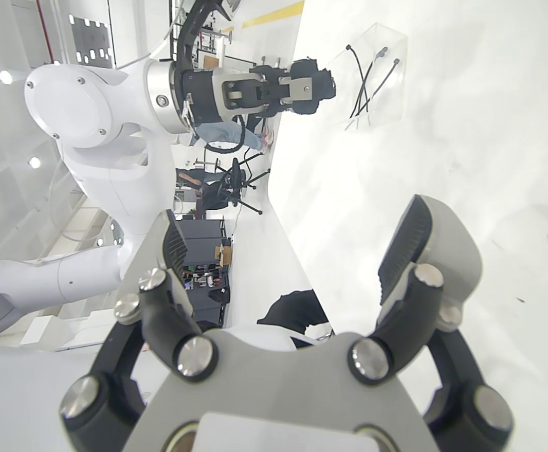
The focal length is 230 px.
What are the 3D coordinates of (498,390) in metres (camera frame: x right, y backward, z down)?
(0.158, -0.170, 0.113)

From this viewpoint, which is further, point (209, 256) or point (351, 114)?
point (209, 256)

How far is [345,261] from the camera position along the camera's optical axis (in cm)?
32.8

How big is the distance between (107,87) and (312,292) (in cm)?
96.6

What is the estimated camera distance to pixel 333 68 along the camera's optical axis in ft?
1.083

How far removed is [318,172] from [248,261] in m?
3.295

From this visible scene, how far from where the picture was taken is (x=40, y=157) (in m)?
4.877

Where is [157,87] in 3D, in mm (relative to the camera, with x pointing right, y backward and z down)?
(-117, -219, -141)

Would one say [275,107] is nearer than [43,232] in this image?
Yes

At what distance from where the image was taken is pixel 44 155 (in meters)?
4.976

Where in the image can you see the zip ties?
[364, 83]

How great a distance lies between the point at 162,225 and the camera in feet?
0.349

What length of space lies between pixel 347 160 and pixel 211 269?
5.116 meters

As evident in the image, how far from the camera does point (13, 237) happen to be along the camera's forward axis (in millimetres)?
4624

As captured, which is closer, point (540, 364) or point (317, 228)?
point (540, 364)

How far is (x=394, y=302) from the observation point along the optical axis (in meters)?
0.075

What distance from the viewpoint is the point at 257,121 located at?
9.034ft

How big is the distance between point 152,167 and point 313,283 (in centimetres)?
30.8
